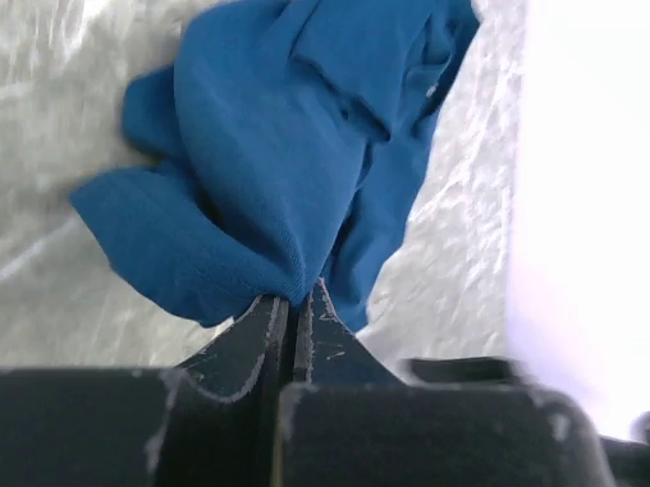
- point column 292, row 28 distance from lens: 0.345 m
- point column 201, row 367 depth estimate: 0.080 m
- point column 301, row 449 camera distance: 0.031 m
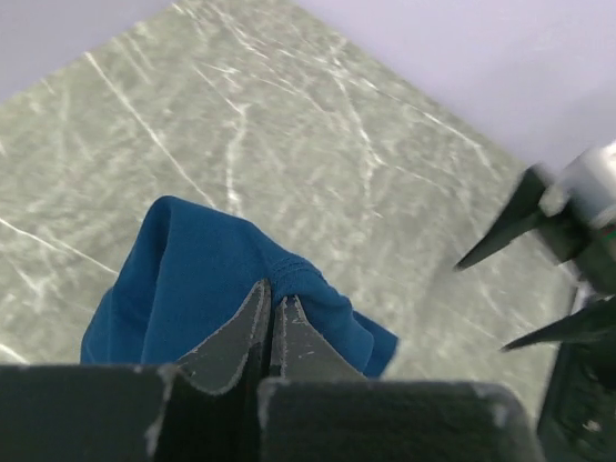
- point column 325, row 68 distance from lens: 0.667 m
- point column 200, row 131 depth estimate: 0.543 m
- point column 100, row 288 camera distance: 0.419 m
